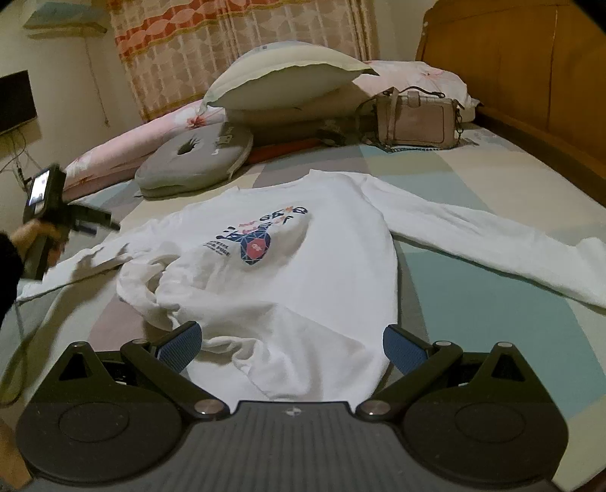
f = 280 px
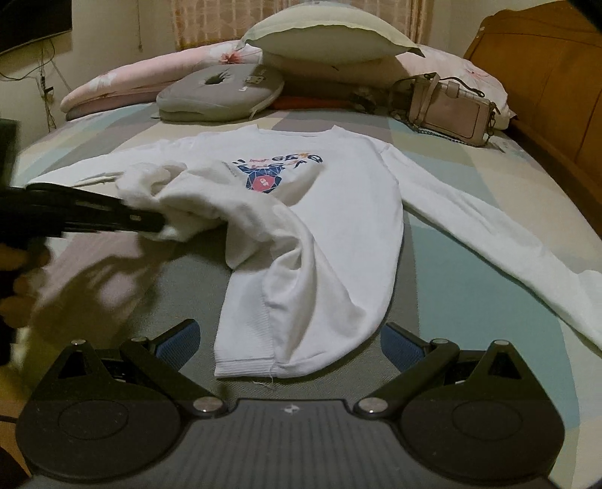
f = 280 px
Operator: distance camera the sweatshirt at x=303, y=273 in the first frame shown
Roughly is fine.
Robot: 31 centimeters
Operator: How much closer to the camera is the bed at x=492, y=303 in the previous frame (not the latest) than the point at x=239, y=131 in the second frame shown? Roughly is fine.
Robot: 27 centimeters
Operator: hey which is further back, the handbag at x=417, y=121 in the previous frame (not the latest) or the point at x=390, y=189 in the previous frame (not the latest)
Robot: the handbag at x=417, y=121 in the previous frame (not the latest)
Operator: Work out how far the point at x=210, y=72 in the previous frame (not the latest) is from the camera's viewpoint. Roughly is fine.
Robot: 201 centimeters
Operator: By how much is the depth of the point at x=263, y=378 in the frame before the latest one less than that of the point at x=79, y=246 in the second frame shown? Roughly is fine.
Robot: 6 centimeters
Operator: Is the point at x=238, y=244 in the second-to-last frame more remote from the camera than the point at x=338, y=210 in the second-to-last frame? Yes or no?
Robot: no
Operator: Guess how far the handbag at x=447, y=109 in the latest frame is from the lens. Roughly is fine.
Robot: 53 centimeters
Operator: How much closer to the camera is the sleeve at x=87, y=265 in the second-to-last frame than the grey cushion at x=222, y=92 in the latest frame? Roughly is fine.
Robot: 12 centimeters
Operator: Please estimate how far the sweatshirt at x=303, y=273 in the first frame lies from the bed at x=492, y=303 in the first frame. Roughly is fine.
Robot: 21 centimeters
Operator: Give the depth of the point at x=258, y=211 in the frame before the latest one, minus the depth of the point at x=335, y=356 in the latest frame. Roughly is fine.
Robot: 28 centimeters
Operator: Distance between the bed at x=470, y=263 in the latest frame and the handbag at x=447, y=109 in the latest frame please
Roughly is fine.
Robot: 50 centimeters
